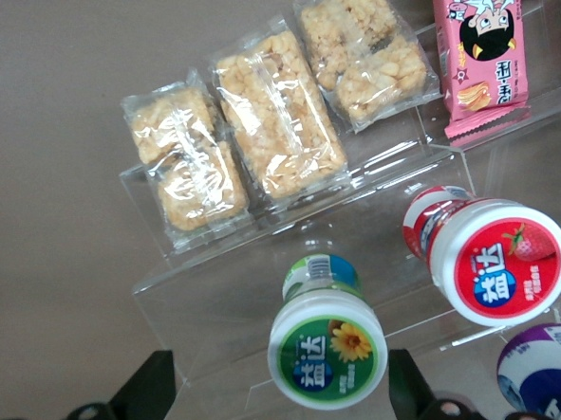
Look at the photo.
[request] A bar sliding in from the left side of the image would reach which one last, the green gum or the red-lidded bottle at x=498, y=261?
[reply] the red-lidded bottle
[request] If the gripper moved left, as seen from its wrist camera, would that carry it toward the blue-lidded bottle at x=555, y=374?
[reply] no
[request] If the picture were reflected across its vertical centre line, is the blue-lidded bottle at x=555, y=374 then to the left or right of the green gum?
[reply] left
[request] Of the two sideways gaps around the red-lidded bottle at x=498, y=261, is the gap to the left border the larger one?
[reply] yes
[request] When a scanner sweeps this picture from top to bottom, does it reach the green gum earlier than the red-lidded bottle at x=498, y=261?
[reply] no
